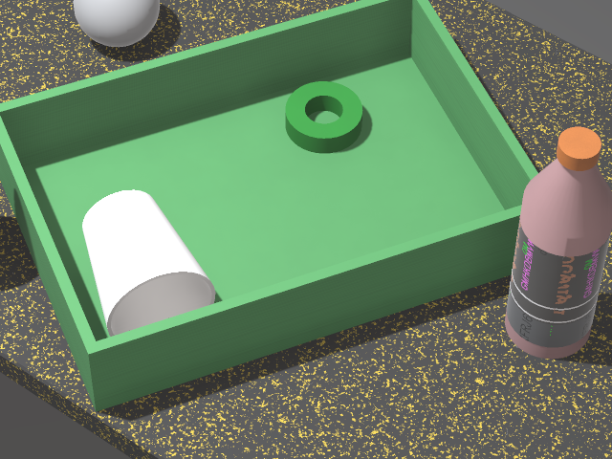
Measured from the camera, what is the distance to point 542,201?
1408 mm

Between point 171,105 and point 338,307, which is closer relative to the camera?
point 338,307

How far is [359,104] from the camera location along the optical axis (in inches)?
65.30

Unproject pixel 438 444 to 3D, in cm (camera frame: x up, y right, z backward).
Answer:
(-16.0, 9.9, -147.4)

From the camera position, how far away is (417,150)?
1.652 metres

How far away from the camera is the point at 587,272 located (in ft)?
4.741

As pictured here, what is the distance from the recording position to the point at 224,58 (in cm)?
163.6

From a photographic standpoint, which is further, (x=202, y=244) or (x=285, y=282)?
(x=202, y=244)

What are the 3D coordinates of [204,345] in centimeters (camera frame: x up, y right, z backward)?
(-8.7, -7.6, -148.0)

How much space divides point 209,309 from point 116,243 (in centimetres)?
9.3

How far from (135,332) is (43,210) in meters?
0.207

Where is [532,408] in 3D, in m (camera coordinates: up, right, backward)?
(-0.136, 0.171, -1.495)

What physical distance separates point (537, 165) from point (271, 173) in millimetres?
222

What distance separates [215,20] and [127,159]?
179mm

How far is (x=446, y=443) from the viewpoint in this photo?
4.838 ft

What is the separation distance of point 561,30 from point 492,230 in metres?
1.179

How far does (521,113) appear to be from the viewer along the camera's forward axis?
1684 millimetres

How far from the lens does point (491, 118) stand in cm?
157.9

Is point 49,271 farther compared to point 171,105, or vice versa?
point 171,105

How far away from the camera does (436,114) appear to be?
167.8 cm

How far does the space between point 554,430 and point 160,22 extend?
0.530m
